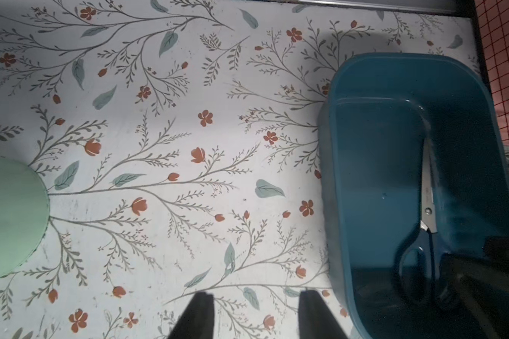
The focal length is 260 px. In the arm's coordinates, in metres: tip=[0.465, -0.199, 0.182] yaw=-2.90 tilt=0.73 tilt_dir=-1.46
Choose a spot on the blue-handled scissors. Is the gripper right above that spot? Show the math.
Blue-handled scissors: pixel (429, 247)
Going straight down, the gripper lands at: (234, 258)
Error right in the image ≈ 0.202 m
Error up in the image ≈ 0.008 m
Image right, in the arm's axes = (cos(yaw), sin(yaw)) = (cos(-2.90), sin(-2.90)) = (-0.971, -0.239)
Image up, in the arm's axes = (-sin(yaw), cos(yaw)) = (0.239, -0.971)
Move = error right * image right + error up * image up = 0.202 * (-0.971, -0.239) + 0.008 * (0.239, -0.971) = (-0.194, -0.056) m
Target = tip + move = (0.465, -0.199) + (-0.194, -0.056) = (0.271, -0.255) m
Length of the move = sqrt((-0.194)^2 + (-0.056)^2) = 0.202 m
Lined up (within 0.02 m)? 0.202 >= 0.02, so no
